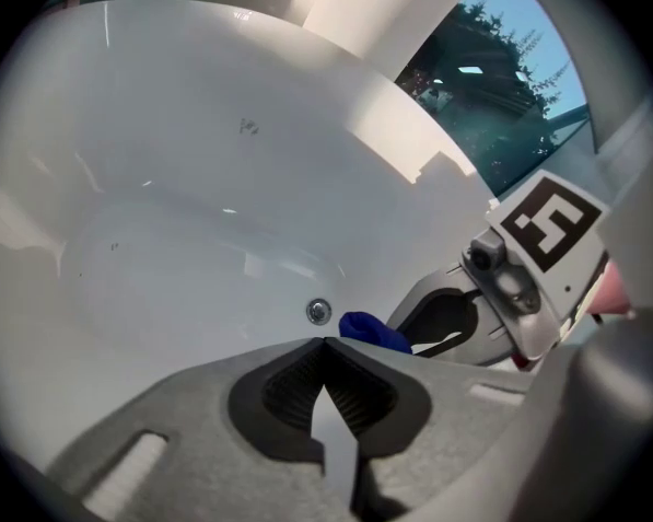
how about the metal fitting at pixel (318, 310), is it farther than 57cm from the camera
no
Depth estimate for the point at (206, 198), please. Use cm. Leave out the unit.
34.0
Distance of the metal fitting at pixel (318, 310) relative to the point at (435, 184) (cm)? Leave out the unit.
40.0
